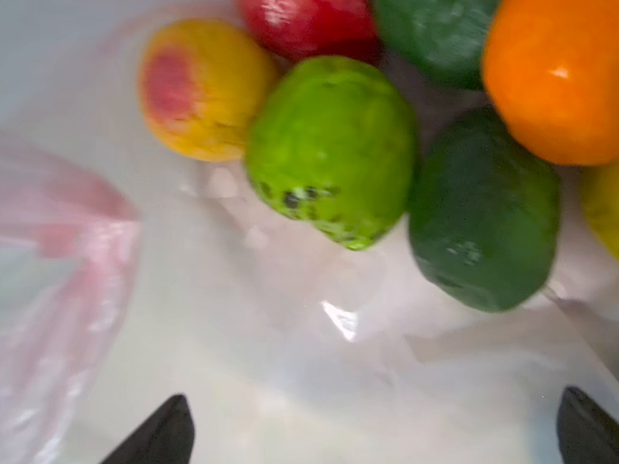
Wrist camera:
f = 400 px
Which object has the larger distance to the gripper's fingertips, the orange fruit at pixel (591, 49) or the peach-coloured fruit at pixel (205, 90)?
the peach-coloured fruit
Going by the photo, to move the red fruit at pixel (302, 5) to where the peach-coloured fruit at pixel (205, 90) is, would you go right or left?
left
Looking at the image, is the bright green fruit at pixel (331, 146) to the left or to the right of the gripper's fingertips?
left
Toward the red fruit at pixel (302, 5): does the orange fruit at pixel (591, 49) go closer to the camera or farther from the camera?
farther
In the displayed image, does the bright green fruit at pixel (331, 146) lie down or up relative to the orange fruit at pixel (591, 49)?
down
